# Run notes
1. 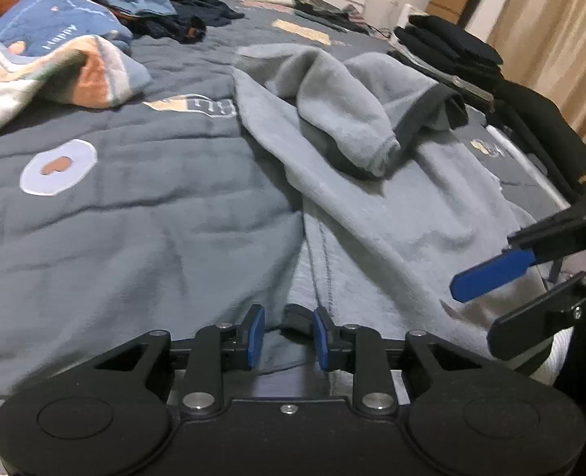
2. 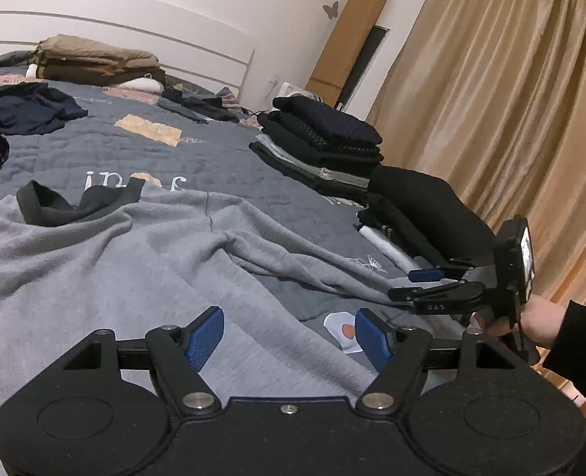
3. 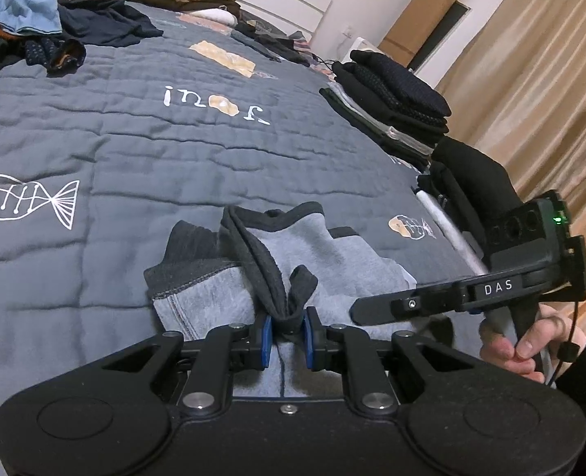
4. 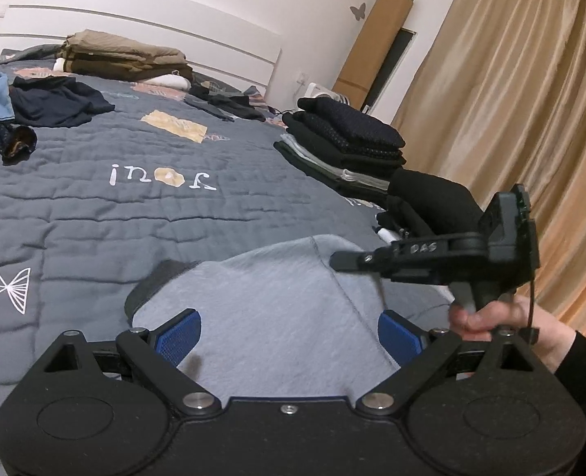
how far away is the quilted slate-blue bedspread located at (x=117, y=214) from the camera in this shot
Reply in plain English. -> The quilted slate-blue bedspread located at (x=117, y=214) lies at roughly 35 centimeters from the camera.
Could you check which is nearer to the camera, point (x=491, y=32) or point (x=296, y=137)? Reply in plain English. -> In this photo, of point (x=491, y=32) and point (x=296, y=137), the one closer to the camera is point (x=296, y=137).
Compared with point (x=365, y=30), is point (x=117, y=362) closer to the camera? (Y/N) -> Y
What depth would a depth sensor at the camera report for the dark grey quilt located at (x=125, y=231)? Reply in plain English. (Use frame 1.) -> Measured from the camera, the dark grey quilt located at (x=125, y=231) is 17 centimeters away.
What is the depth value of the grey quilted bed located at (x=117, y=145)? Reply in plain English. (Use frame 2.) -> The distance between the lens and the grey quilted bed located at (x=117, y=145) is 55 centimeters.
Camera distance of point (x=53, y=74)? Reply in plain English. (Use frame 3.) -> The distance between the camera and point (x=53, y=74) comes out to 29 centimeters.
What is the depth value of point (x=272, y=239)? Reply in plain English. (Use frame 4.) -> Point (x=272, y=239) lies at roughly 48 centimeters from the camera.
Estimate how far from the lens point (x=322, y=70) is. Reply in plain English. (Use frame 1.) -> The distance from the camera to point (x=322, y=70) is 25 centimeters.
